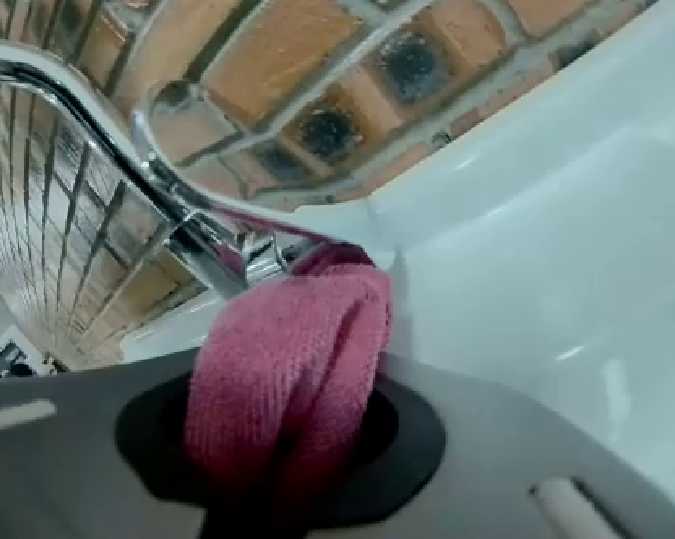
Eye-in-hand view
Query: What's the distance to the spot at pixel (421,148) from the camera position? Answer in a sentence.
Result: The spot at pixel (421,148) lies at roughly 138 mm from the camera.
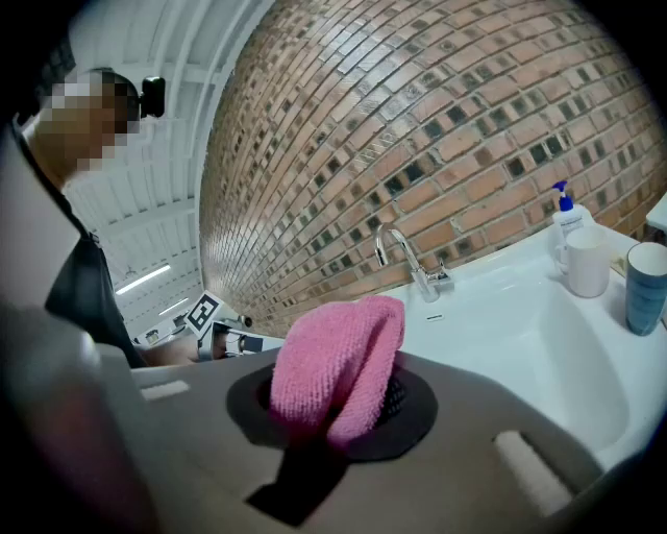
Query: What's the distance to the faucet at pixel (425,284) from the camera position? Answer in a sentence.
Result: The faucet at pixel (425,284) lies at roughly 393 mm from the camera.
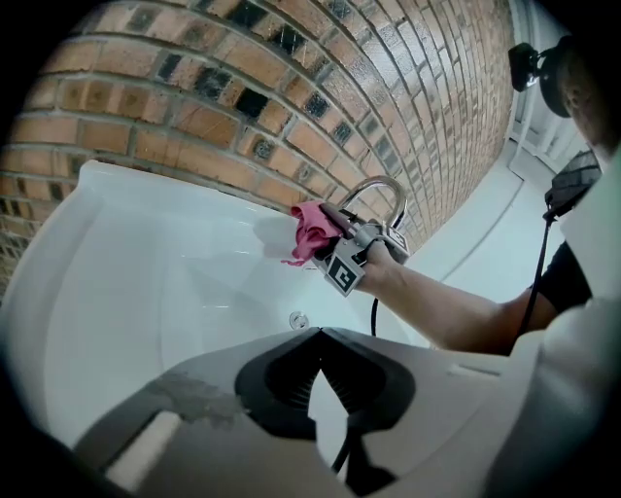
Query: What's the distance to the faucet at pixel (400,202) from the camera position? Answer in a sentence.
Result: The faucet at pixel (400,202) lies at roughly 220 mm from the camera.
